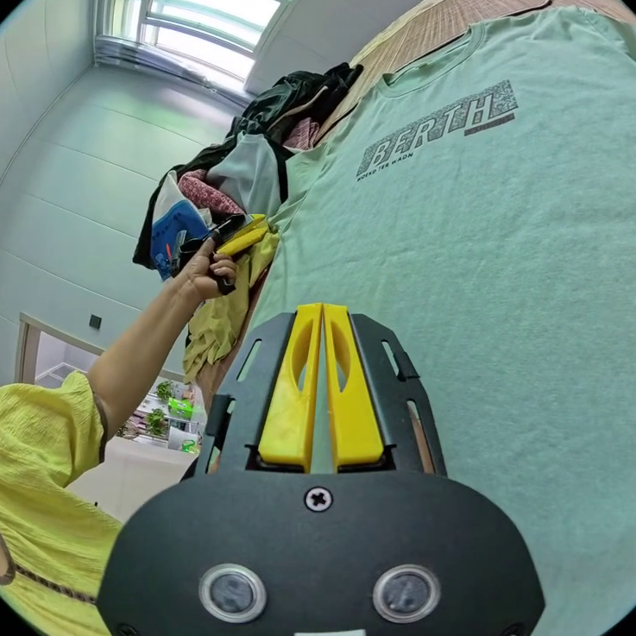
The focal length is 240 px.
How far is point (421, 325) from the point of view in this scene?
0.20 metres

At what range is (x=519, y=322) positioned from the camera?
0.436ft

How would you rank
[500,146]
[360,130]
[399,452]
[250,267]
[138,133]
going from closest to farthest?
1. [399,452]
2. [500,146]
3. [360,130]
4. [250,267]
5. [138,133]

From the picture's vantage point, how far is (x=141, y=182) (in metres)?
2.25

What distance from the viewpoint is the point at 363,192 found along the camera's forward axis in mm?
368

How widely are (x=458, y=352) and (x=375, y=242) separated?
0.19 meters

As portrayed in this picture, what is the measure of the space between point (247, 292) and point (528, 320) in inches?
26.48

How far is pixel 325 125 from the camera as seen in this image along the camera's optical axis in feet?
2.54

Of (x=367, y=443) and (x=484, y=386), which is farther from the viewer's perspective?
(x=484, y=386)

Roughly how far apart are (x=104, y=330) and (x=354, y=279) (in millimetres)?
3249

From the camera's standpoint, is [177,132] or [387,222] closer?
[387,222]

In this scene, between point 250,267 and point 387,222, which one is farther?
point 250,267

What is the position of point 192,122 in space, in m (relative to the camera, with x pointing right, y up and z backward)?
(-1.719, 2.655, -2.388)

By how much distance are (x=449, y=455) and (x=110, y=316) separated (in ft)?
10.96

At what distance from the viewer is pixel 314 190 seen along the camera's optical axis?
553mm

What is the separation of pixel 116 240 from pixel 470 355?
11.109 ft

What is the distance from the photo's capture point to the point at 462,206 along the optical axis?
202 mm

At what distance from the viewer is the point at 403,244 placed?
10.14 inches

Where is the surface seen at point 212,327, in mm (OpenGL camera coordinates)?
(-374, -33, -814)

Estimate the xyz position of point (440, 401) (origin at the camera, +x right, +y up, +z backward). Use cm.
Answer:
(9.3, -6.3, -16.4)

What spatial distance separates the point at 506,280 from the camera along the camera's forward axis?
5.88 inches

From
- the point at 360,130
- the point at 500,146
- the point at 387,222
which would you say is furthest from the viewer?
the point at 360,130

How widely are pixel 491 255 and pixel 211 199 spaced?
937 millimetres
